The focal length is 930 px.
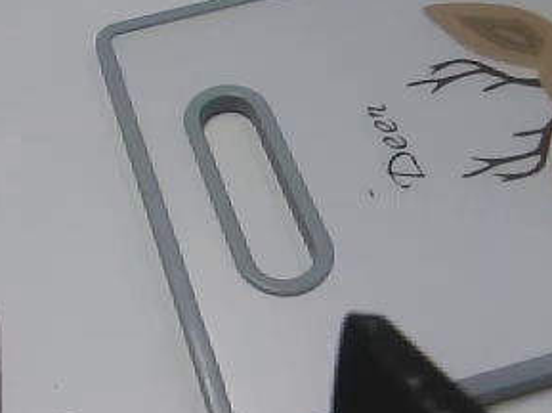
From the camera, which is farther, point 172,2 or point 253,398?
point 172,2

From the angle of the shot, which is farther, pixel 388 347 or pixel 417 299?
pixel 417 299

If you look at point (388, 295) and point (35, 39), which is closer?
point (388, 295)

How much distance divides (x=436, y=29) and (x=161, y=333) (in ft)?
0.678

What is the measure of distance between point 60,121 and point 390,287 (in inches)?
6.68

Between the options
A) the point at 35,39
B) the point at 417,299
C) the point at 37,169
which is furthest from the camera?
the point at 35,39

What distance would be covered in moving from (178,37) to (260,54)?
0.140 ft

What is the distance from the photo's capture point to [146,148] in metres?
0.421

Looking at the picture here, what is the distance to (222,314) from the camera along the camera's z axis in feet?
1.228

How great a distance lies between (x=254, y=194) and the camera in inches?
16.09

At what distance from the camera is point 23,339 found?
36.8 cm

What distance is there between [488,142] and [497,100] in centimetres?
2.5

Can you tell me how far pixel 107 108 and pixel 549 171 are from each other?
0.197m

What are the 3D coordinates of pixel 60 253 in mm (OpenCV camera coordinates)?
(-91, 20, 391)

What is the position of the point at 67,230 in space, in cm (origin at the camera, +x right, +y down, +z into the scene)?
(-8.9, 1.1, 39.8)

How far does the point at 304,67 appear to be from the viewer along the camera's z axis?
0.450m

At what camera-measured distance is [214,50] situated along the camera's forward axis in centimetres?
45.6

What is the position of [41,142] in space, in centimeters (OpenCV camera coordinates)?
(-10.9, -2.9, 42.5)

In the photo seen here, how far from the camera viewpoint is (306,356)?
36.5cm

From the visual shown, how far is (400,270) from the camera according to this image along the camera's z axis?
15.27 inches

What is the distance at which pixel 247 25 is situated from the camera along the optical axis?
46.7cm

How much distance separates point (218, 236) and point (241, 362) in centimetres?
5.8

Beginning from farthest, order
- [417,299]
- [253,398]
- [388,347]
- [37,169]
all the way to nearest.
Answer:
[37,169] > [417,299] > [253,398] > [388,347]
